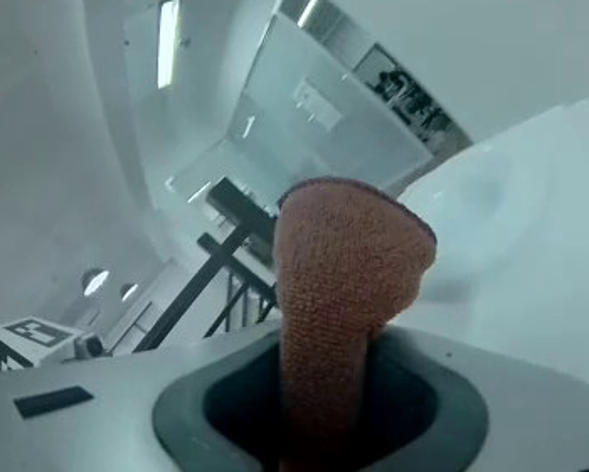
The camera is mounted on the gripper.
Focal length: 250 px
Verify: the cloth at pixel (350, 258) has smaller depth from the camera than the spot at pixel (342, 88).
yes
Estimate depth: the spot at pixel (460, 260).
around 0.5 feet
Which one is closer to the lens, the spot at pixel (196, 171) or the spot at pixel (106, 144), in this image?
the spot at pixel (106, 144)
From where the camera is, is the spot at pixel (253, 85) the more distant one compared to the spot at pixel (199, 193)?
no
